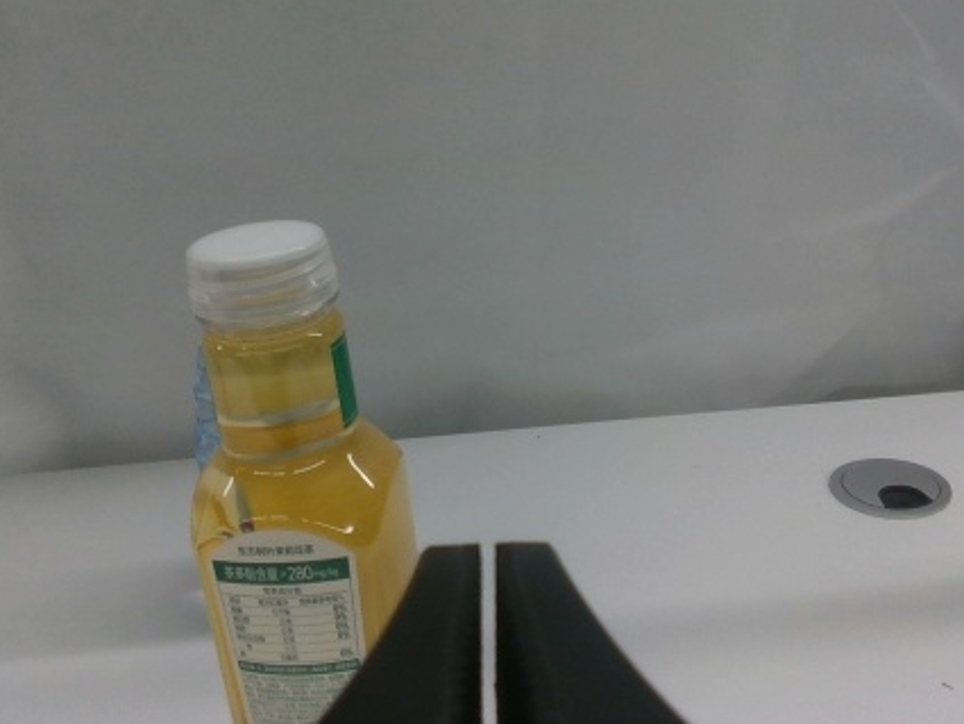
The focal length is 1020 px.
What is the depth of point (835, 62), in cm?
56.7
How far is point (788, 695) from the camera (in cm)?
39.0
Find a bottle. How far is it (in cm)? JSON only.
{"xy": [302, 525], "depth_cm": 28.3}
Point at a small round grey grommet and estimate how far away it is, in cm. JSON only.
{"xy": [888, 489], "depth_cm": 51.2}
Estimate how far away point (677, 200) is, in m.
0.591
